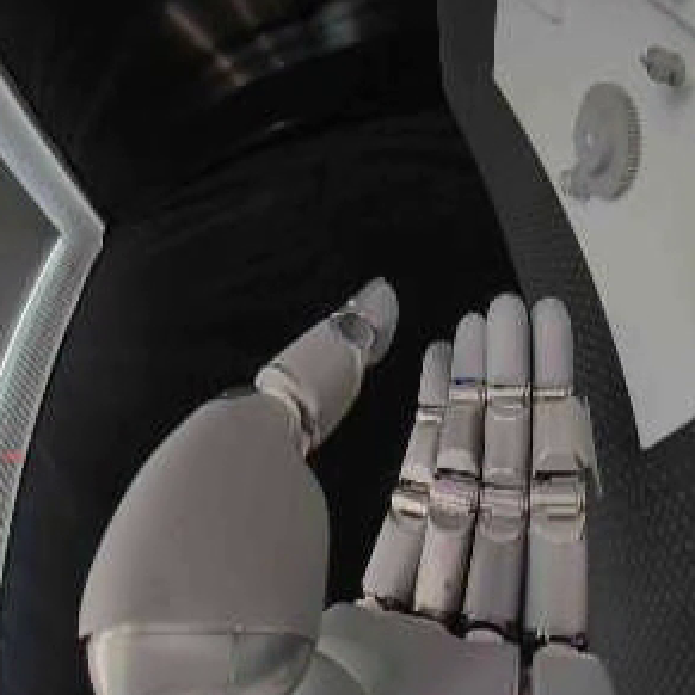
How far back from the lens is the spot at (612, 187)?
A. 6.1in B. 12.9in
A
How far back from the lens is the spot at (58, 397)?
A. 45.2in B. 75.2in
A
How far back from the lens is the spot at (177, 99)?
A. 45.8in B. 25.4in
A
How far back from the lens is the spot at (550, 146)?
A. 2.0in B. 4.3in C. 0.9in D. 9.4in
D
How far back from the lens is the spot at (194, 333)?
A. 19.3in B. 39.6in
B
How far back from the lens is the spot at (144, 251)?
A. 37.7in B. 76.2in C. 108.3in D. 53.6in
D
